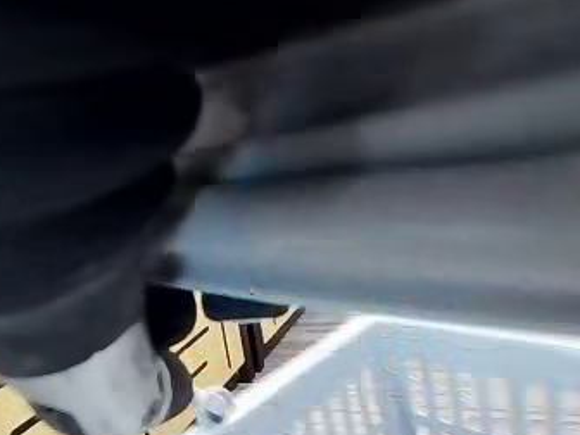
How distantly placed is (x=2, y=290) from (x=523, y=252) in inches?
2.27

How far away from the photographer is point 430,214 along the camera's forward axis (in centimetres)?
5.8

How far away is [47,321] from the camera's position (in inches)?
2.53

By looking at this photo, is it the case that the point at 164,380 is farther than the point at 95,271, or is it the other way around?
the point at 164,380

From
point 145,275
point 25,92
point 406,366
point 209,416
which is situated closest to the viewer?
point 25,92

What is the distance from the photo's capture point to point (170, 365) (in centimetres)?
9.6

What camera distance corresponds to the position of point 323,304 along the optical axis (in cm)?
6.9

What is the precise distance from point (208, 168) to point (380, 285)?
3.0cm

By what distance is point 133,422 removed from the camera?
8.7 centimetres

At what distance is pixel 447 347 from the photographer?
26.5cm

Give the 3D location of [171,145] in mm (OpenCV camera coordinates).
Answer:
(-14, -8, 62)

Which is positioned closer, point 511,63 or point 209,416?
point 511,63

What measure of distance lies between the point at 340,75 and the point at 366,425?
0.248m

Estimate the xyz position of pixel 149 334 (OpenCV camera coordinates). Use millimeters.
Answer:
(-24, 20, 87)

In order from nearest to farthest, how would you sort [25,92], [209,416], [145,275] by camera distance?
[25,92], [145,275], [209,416]

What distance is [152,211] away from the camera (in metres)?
0.066

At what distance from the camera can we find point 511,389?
248mm

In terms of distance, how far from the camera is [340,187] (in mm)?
65

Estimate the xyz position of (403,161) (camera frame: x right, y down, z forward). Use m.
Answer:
(0.013, -0.006, 0.064)

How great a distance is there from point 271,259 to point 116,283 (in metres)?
0.021

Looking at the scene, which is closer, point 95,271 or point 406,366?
point 95,271

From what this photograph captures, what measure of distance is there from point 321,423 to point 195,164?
0.210 meters
